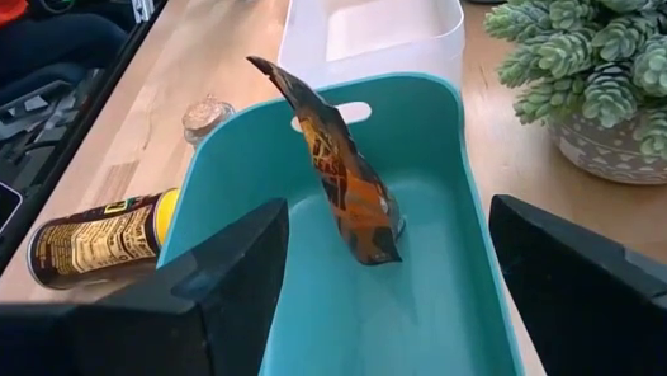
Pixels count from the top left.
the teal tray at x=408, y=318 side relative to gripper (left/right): right
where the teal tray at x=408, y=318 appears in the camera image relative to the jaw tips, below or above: below
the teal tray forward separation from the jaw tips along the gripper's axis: 7.3 centimetres
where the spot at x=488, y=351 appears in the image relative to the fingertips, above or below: below
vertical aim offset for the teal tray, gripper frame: down: 10.3 centimetres
